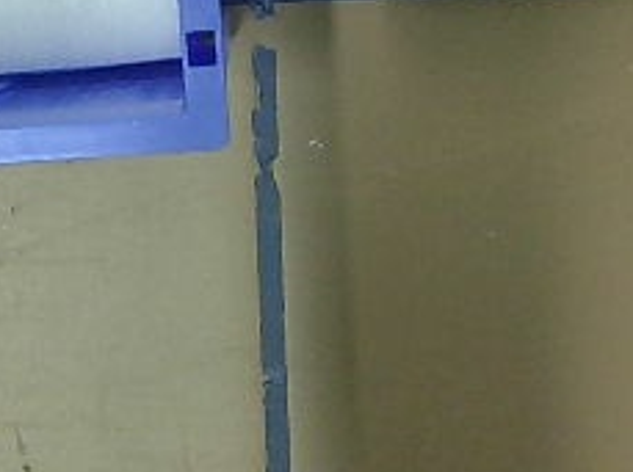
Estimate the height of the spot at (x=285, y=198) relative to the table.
Its height is 0.0 centimetres.

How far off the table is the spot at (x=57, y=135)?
It's 13.5 centimetres up.

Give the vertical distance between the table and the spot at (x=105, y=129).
It's 13.4 centimetres up.

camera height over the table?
It's 50.3 centimetres up.

